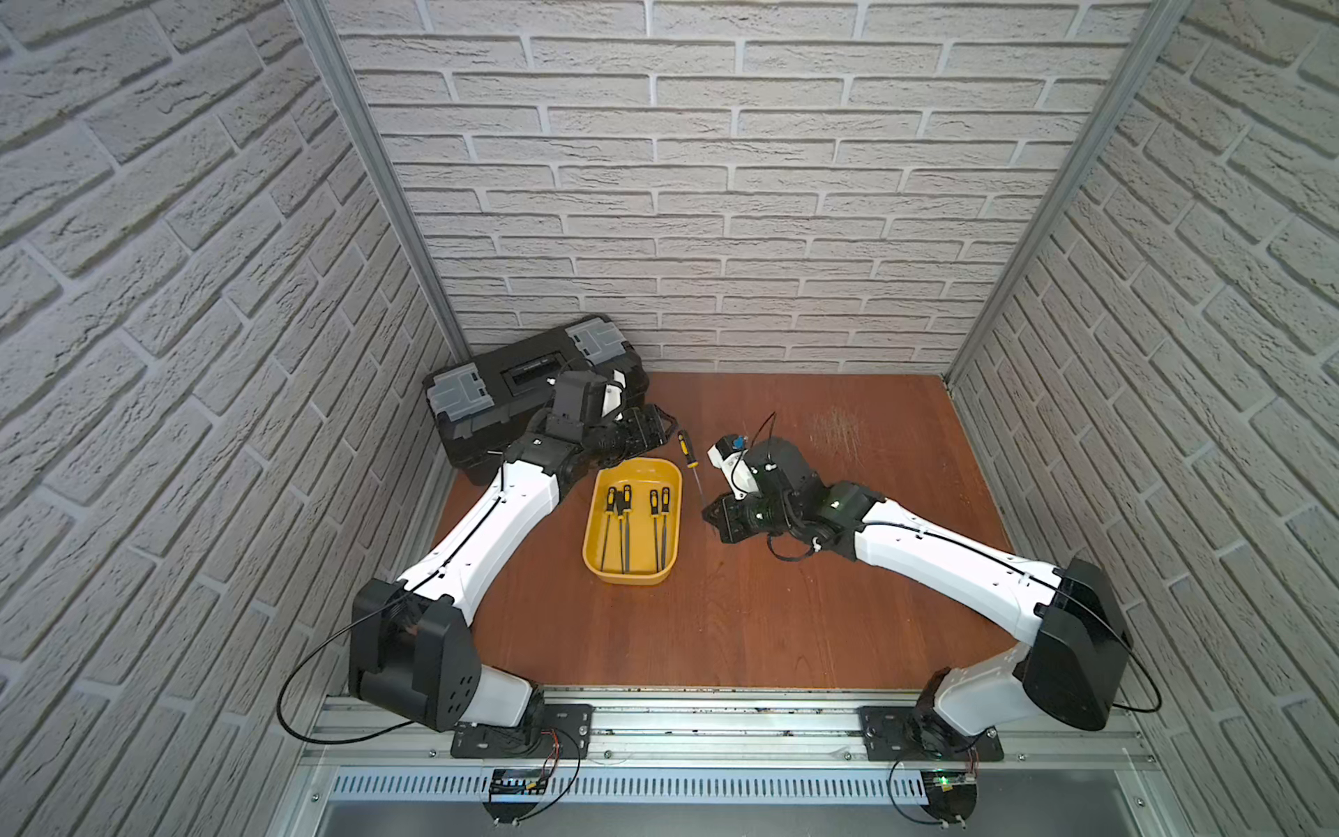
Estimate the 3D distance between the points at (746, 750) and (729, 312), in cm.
83.2
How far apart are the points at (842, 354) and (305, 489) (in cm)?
107.8
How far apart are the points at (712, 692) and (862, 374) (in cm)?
81.7
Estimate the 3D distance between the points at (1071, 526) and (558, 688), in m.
0.92
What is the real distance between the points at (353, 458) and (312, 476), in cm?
9.5
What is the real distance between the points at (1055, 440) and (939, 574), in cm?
61.4
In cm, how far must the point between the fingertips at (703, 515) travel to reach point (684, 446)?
11.3
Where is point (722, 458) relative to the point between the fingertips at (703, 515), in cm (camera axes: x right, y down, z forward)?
2.5, -9.4, -6.6
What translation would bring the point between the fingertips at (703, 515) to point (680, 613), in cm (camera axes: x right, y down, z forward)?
-3.8, 18.3, 7.4
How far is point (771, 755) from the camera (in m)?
0.75
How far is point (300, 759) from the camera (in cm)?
73.3
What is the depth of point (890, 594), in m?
0.90
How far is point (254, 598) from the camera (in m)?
0.64
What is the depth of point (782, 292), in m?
1.10
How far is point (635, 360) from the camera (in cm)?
103.9
